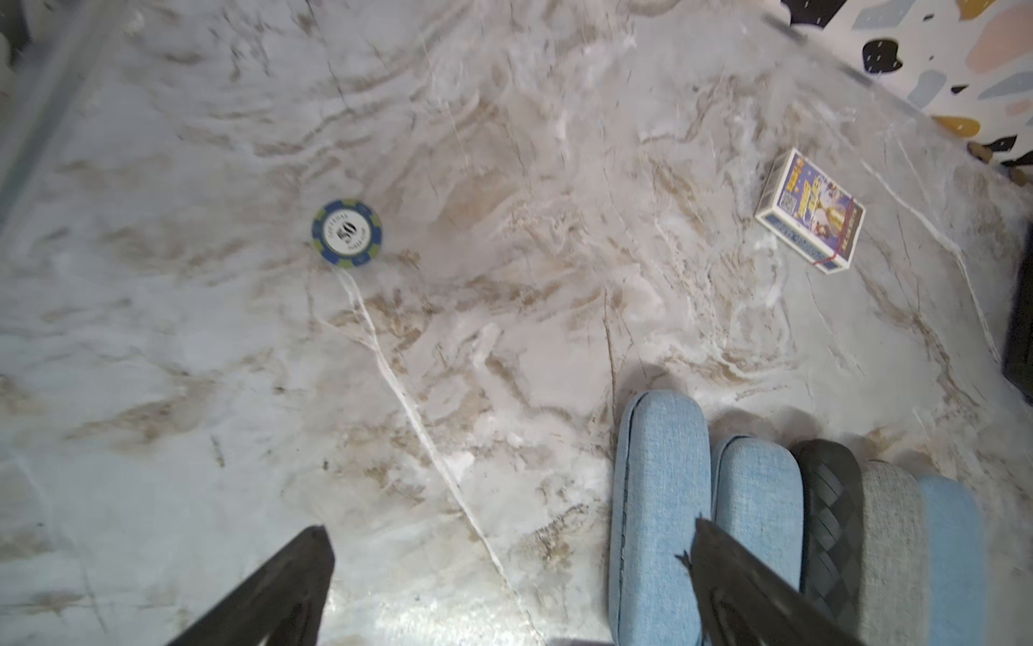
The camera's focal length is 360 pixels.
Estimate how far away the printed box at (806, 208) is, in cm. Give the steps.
Physical size: about 9.1 cm
Opposite edges: (768, 177), (854, 247)
Size in the image = sqrt((854 - 768)^2 + (247 - 177)^2) = 111 px
Distance = focal length * physical size / size in the image = 360 * 9.1 / 111 = 29.5 cm
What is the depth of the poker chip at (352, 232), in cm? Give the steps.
Physical size: about 4.0 cm
Opposite edges: (312, 235), (381, 231)
Size in the image = sqrt((381 - 312)^2 + (235 - 231)^2) = 69 px
Distance = focal length * physical size / size in the image = 360 * 4.0 / 69 = 20.9 cm
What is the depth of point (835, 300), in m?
0.316
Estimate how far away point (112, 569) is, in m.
0.179
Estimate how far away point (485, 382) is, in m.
0.234
